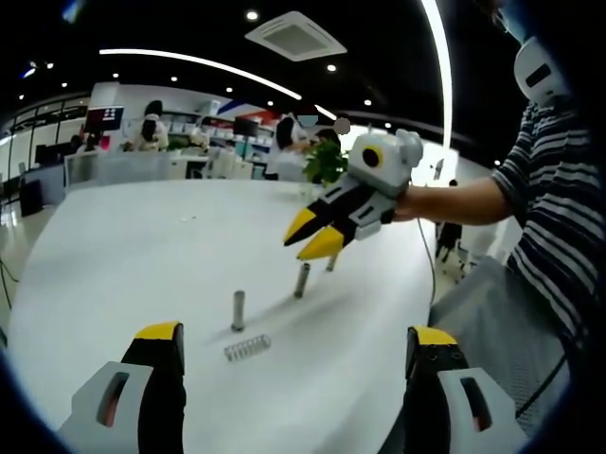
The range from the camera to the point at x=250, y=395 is 14.0 cm.
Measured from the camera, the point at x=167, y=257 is 30.9 cm away.
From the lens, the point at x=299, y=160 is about 150.0 cm away.
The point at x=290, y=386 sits 16.0 cm from the camera.
